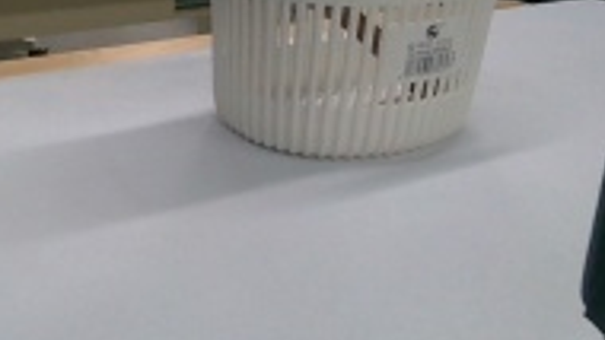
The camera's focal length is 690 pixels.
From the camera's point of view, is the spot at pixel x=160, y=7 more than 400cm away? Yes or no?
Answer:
No
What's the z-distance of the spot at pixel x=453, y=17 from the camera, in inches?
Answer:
14in
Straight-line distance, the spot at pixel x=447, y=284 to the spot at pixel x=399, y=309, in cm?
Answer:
3cm
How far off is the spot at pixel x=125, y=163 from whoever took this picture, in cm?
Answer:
34cm
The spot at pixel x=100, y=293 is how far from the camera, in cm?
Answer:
25cm
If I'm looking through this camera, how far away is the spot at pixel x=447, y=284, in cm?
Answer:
28cm
